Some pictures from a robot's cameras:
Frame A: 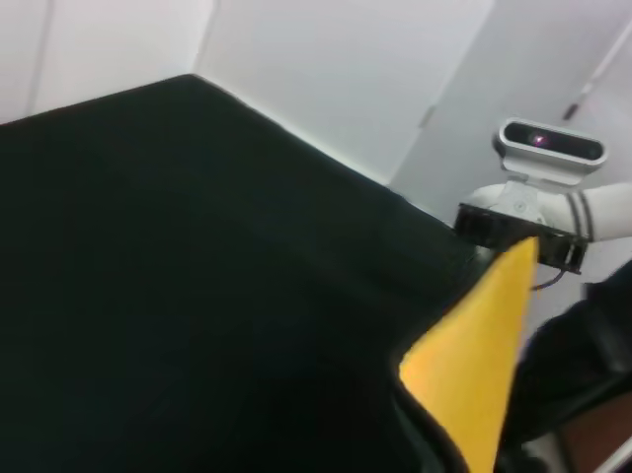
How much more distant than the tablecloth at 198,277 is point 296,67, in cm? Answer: 35.8 cm.
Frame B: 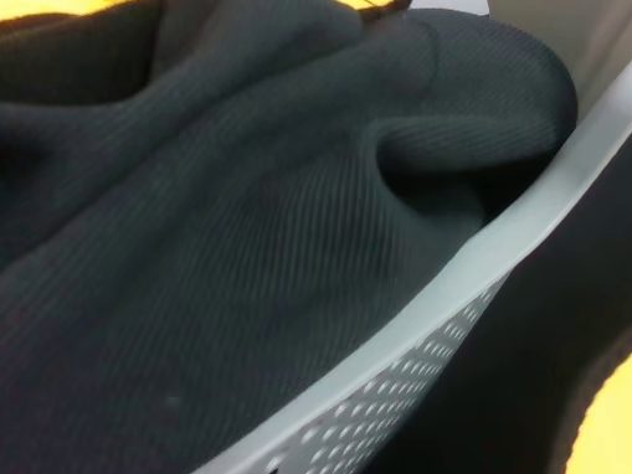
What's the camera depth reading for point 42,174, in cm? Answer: 11.2 cm.
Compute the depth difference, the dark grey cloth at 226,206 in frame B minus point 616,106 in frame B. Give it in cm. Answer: -3.8 cm.
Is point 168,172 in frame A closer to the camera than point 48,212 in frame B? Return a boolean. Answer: False
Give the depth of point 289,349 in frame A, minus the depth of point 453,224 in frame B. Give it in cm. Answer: 44.0 cm.
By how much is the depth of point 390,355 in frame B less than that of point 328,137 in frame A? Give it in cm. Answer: 88.4 cm.
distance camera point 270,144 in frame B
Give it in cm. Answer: 14.1 cm.
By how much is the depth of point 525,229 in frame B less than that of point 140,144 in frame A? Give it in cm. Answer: 62.3 cm.
